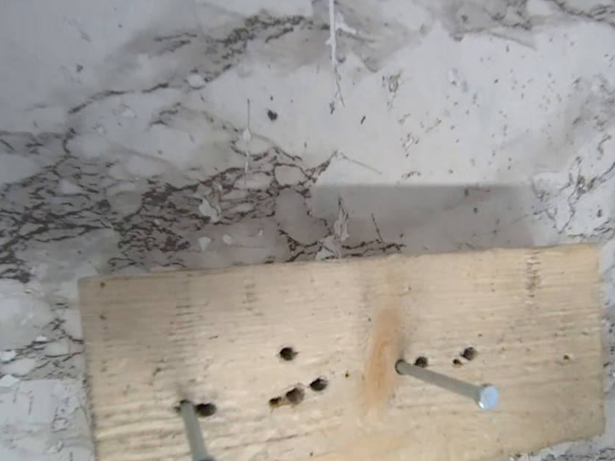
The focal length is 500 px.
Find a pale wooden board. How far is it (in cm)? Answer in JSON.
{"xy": [186, 333], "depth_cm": 15.8}
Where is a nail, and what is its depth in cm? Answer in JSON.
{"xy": [403, 367], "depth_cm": 18.1}
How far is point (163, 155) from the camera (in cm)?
18.9
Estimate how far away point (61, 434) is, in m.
0.18
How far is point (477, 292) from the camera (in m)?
0.19
